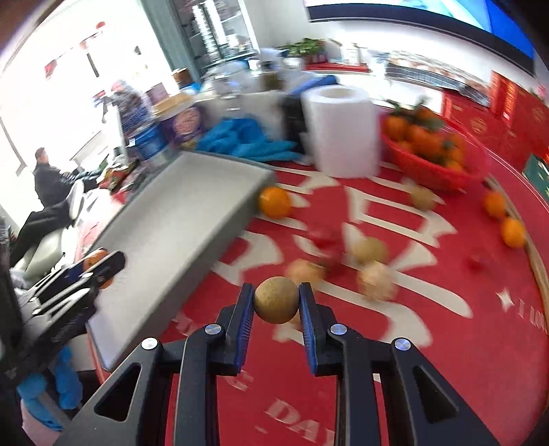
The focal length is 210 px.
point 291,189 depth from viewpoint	253 mm.
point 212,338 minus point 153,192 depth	-238 mm.
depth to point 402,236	180 mm.
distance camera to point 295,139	271 mm.
